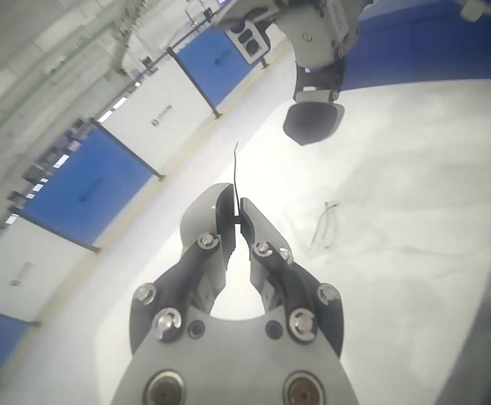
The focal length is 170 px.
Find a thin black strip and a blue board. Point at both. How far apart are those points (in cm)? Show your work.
Thin black strip: pixel (94, 122), depth ≈ 207.5 cm
Blue board: pixel (87, 191), depth ≈ 218.7 cm
Gap in the image plane ≈ 84.9 cm
Depth gap = 218.7 − 207.5 = 11.2 cm
Total distance = √(gap in the image plane² + depth gap²) = √(84.9² + 11.2²) = 85.6 cm
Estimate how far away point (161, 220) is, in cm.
197.0
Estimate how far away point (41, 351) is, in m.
1.90
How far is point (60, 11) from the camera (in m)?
2.53
